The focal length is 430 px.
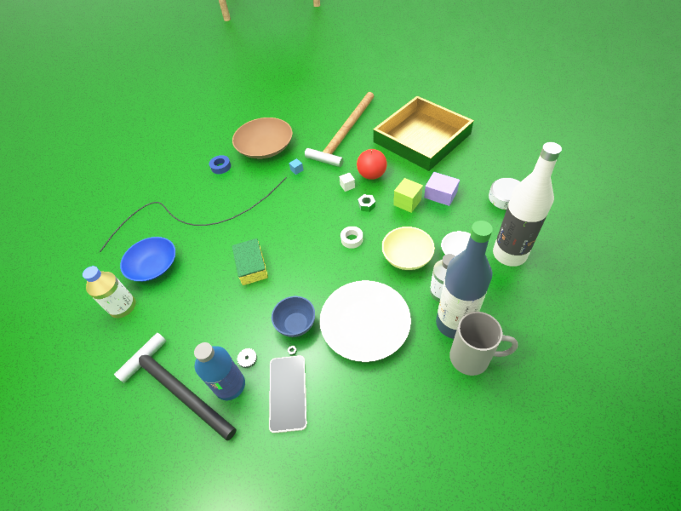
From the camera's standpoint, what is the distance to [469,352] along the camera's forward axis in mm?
752

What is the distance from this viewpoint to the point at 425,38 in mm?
1584

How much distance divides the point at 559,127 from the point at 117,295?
1233 mm

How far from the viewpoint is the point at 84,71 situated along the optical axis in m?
1.622

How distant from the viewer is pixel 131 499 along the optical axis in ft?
2.417

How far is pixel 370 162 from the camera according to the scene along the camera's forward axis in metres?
1.105

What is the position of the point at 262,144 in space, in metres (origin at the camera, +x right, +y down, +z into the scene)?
(-0.232, -0.330, 1.279)

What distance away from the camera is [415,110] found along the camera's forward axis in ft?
4.337

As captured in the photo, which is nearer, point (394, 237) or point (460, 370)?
point (460, 370)

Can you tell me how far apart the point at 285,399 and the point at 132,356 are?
34.7 cm

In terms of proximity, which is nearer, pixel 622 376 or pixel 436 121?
pixel 622 376

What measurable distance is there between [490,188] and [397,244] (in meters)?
0.284

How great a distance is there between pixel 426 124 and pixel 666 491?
3.293 ft

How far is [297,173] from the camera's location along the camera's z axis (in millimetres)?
1195

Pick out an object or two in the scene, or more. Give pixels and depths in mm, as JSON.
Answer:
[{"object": "hammer", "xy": [339, 136], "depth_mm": 1243}, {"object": "mug", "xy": [477, 336], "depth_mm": 840}]

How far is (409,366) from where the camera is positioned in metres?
0.841

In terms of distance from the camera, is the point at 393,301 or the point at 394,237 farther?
the point at 394,237

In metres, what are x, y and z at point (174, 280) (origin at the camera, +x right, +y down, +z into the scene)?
(-0.390, 0.059, 1.008)
